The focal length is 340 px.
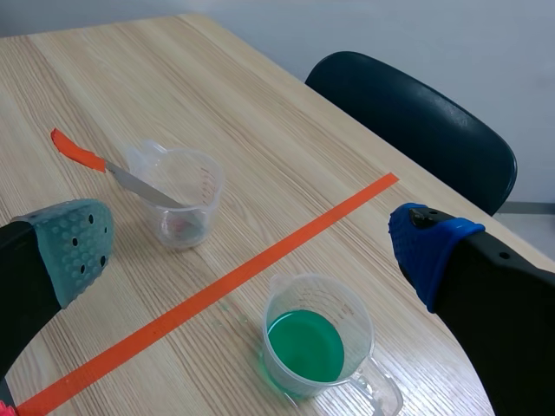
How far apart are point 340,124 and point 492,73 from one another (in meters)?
0.718

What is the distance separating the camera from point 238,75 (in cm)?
67.8

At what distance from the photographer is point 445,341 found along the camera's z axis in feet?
1.238

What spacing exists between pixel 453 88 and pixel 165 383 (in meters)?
1.121

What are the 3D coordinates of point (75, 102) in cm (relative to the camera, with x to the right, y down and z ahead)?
(-33.4, -16.7, 54.2)

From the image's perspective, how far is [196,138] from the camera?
1.752ft

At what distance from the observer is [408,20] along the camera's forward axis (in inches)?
34.91

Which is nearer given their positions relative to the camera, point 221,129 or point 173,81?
point 221,129

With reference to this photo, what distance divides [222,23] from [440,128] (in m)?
0.605

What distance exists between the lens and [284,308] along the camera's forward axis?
12.68 inches

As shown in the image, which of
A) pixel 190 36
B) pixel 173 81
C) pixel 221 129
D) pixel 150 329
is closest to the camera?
pixel 150 329

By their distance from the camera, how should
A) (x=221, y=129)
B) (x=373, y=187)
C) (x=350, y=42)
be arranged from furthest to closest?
(x=350, y=42), (x=221, y=129), (x=373, y=187)

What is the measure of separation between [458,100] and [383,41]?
1.153ft

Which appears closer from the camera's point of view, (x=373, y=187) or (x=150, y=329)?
(x=150, y=329)

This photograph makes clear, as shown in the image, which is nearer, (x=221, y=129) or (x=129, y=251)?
(x=129, y=251)

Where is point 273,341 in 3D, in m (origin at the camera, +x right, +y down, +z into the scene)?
(-0.009, 0.130, 0.326)

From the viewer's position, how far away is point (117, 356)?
0.313m

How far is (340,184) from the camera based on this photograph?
0.519 metres

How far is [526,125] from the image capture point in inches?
46.98

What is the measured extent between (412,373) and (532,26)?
104.6 centimetres

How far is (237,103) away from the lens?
614 mm

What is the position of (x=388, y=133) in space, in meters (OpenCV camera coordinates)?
(0.197, -0.135, 0.633)

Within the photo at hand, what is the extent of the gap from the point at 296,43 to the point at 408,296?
75.3 centimetres
